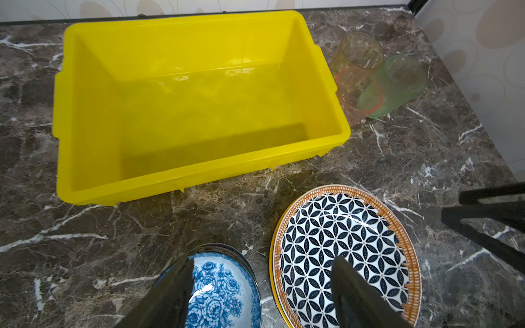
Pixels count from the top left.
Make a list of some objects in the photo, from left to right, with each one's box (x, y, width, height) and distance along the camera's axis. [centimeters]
- yellow plastic bin: [53, 11, 297, 194]; 33.3 cm
- blue floral plate: [185, 244, 76, 84]; 22.9 cm
- black and white patterned plate: [272, 186, 148, 142]; 29.5 cm

